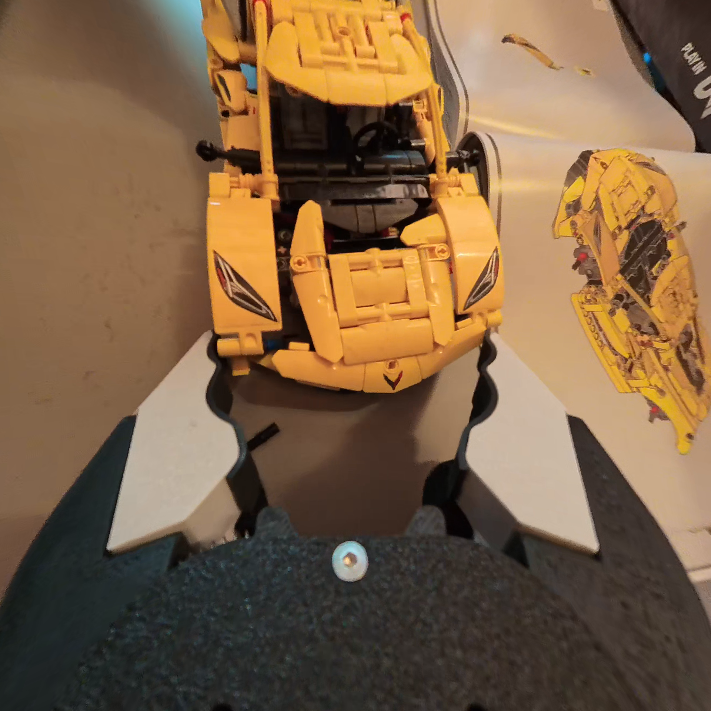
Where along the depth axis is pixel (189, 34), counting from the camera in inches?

About 7.8 inches.

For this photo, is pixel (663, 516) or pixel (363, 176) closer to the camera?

Pixel (363, 176).

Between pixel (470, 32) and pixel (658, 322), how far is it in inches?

About 10.5 inches.

